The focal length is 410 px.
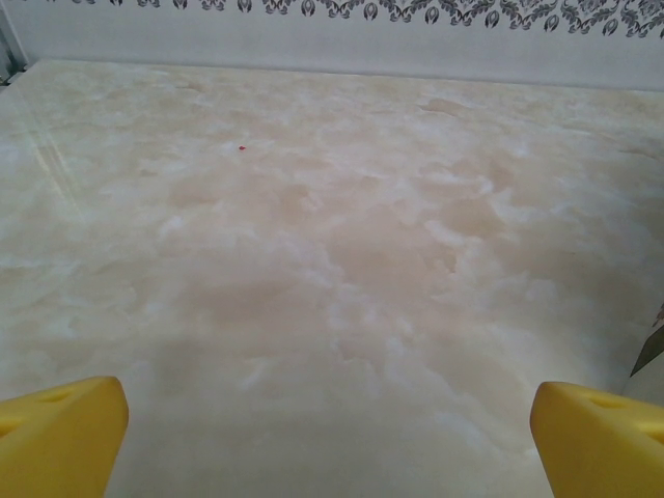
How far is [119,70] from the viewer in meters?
0.367

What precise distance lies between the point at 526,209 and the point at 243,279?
18.3 cm

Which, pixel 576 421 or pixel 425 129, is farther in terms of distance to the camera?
pixel 425 129

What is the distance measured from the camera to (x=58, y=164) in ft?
0.872

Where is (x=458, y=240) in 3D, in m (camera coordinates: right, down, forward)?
(0.077, -0.007, 0.237)

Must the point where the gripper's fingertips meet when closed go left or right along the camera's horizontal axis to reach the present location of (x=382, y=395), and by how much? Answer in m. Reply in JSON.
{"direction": "right", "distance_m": 0.023}

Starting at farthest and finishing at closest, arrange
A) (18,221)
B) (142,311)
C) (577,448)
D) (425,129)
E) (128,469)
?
(425,129) > (18,221) > (142,311) > (128,469) > (577,448)

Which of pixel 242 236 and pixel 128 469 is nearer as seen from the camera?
pixel 128 469

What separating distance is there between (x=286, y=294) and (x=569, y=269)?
0.157m

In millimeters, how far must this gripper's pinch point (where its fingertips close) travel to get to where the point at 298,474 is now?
71

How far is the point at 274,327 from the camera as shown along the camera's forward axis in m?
0.189

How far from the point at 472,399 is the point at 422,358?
26 mm

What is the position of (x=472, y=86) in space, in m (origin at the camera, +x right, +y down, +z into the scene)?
(0.139, -0.156, 0.382)

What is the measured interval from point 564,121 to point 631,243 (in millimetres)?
148

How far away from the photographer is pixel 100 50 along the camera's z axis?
407 millimetres

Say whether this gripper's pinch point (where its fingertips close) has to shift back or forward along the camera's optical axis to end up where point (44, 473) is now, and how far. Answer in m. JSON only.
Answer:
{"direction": "back", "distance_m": 0.025}

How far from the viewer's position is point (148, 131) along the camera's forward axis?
29.9 centimetres

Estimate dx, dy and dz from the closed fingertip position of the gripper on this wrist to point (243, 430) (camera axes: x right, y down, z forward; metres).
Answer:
(-0.032, 0.034, 0.063)

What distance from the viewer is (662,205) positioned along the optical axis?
27.1cm

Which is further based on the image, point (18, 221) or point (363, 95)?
point (363, 95)

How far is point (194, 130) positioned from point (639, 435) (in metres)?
0.305

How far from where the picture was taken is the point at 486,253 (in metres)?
0.230

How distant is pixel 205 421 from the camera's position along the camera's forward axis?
158mm

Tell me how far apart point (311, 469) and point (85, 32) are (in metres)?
0.449

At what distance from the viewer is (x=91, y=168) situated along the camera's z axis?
26.5cm

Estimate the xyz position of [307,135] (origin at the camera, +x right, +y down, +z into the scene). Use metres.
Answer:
(-0.013, -0.088, 0.306)

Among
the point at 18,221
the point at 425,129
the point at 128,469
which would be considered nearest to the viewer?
the point at 128,469
